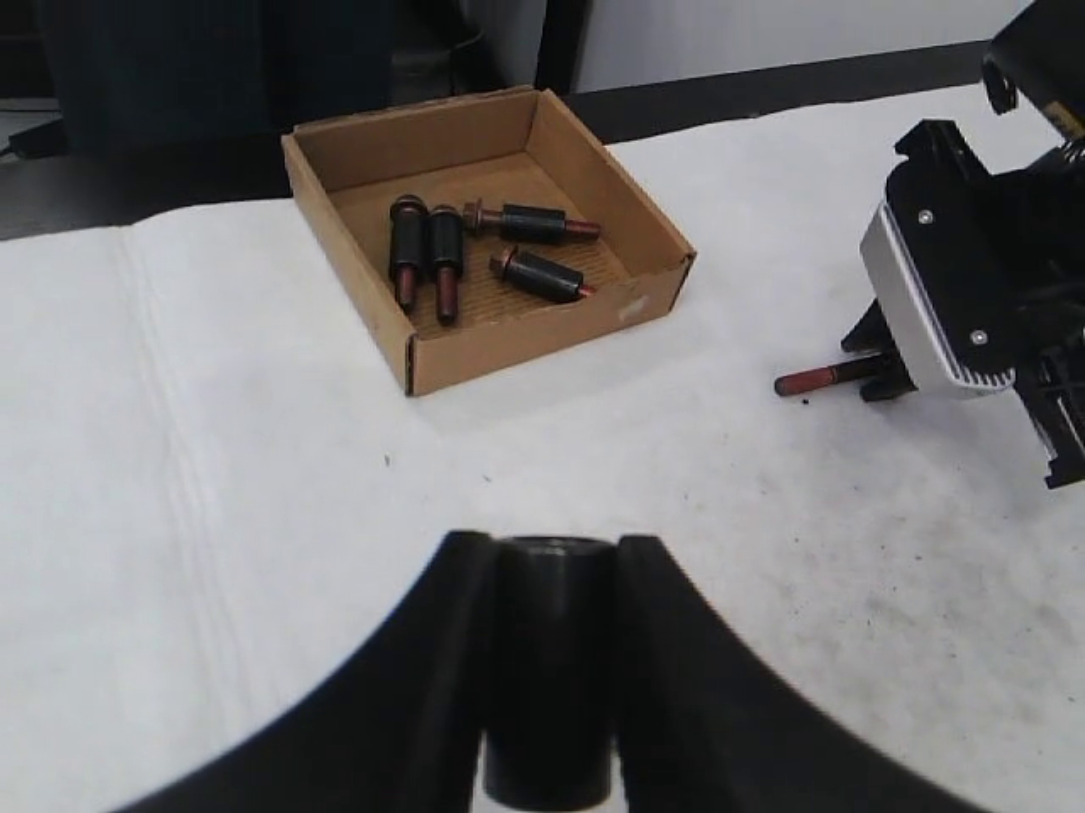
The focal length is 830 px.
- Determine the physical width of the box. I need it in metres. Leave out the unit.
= 0.160
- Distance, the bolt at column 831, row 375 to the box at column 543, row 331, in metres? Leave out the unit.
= 0.145
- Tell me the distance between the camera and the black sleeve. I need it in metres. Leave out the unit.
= 0.108
